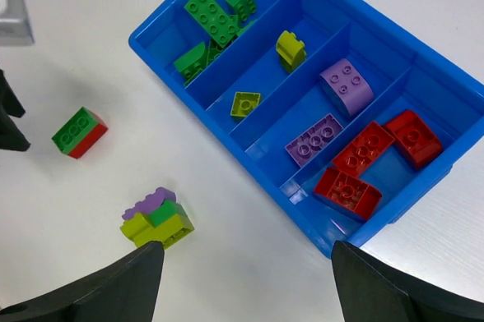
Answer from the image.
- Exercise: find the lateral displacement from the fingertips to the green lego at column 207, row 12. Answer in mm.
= 48 to the left
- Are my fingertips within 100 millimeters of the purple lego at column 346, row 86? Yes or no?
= No.
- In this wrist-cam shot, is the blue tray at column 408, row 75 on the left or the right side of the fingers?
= right
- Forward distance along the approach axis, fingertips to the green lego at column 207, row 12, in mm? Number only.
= 341
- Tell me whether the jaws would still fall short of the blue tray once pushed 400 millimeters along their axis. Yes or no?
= No.
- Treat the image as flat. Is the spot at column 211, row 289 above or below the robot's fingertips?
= Below.
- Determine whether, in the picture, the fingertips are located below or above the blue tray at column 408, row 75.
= Below.
